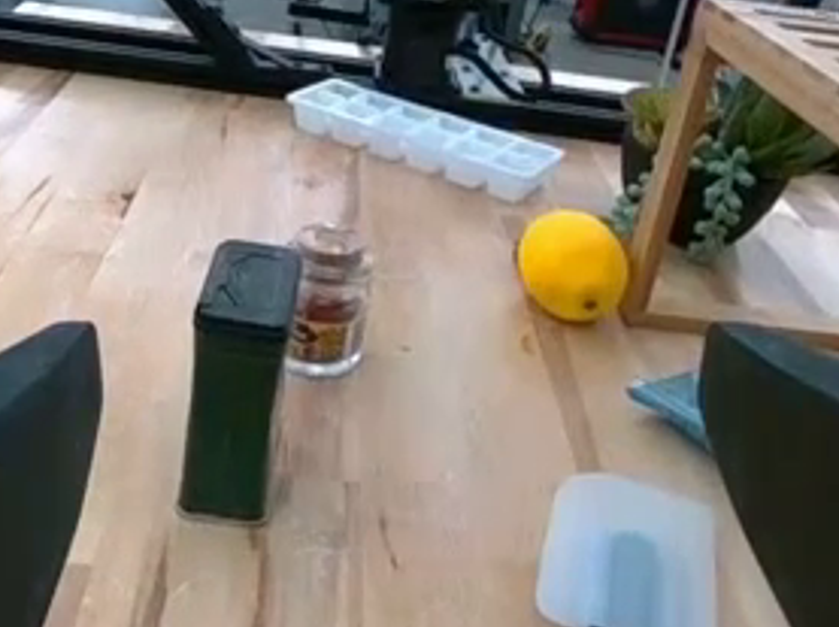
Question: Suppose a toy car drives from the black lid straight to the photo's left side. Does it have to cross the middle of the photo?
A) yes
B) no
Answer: B)

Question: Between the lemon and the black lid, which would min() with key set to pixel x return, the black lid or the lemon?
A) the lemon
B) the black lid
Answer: B)

